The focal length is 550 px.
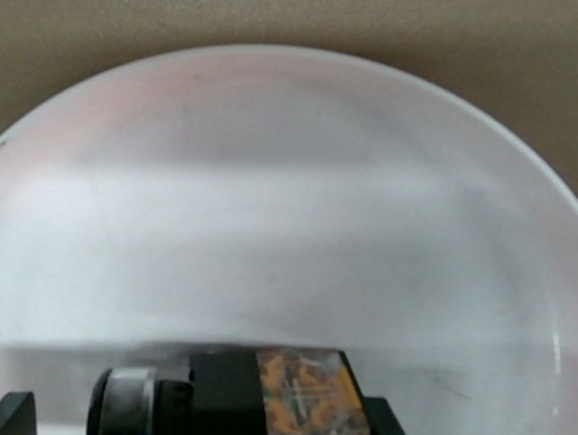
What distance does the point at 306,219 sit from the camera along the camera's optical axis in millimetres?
145

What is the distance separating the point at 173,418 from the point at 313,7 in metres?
0.103

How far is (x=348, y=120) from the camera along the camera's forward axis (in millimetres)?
133

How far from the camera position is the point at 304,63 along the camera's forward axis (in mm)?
120

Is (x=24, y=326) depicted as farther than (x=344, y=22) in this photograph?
Yes

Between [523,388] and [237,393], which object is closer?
[237,393]

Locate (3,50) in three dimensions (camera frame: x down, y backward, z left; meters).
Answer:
(-0.043, -0.134, 0.073)

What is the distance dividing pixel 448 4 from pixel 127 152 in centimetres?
8.5

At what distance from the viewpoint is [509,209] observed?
0.135m

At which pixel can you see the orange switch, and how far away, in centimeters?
[249,430], 12.5 centimeters

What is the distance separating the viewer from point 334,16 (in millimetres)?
131

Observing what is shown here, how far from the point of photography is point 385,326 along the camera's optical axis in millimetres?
155

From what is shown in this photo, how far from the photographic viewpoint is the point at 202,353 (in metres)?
0.158

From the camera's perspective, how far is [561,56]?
133mm

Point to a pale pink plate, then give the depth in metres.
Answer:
(276, 195), 0.143 metres

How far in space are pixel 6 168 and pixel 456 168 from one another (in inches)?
4.30

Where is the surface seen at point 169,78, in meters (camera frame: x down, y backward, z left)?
(-0.032, -0.124, 0.028)
